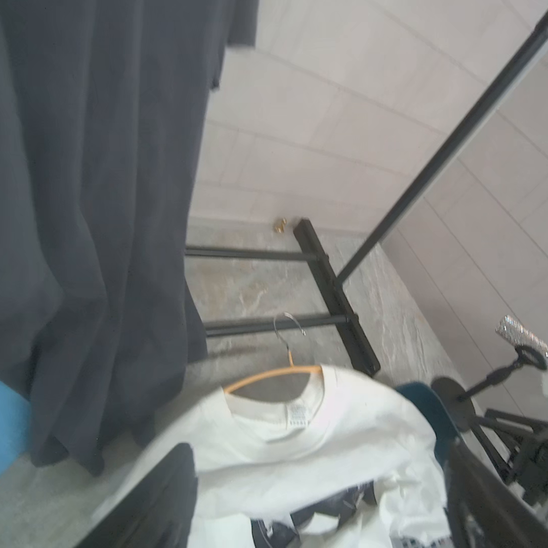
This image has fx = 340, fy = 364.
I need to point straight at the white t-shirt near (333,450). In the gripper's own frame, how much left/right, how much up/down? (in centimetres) right 1.3 cm; down 28.0 cm
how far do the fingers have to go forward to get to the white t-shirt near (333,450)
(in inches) 7.9 in
